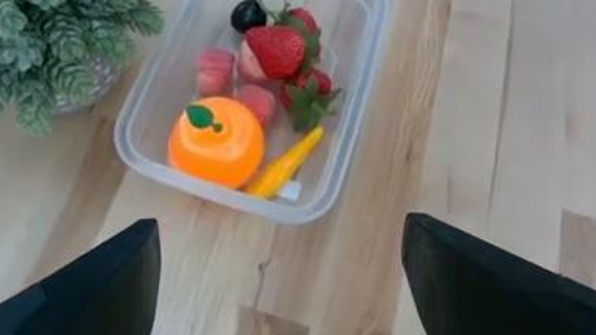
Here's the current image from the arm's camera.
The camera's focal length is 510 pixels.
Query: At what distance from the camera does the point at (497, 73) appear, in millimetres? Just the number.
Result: 374
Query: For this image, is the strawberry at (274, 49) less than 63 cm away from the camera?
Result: yes
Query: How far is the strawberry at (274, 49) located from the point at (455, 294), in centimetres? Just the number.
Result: 23.3
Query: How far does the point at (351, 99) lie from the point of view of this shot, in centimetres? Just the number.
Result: 29.2
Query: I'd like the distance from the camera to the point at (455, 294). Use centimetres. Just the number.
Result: 9.0
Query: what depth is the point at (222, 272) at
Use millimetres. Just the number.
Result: 291
